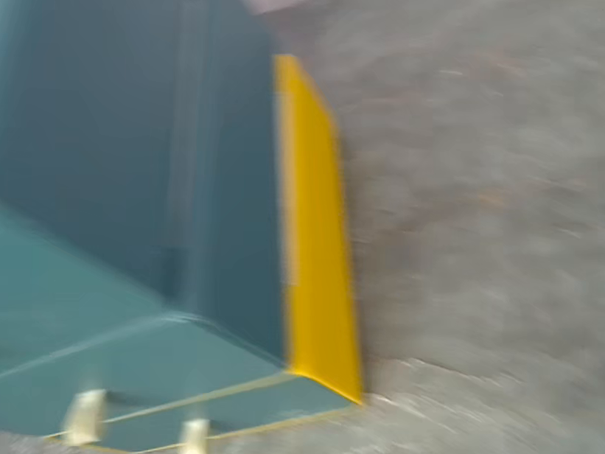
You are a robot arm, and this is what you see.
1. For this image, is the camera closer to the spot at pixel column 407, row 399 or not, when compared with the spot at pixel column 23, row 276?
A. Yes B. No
B
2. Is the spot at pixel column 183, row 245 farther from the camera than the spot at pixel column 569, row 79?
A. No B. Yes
A
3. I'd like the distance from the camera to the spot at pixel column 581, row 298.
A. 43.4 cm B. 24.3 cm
B
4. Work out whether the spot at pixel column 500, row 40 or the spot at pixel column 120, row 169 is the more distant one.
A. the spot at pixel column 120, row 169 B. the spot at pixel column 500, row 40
B
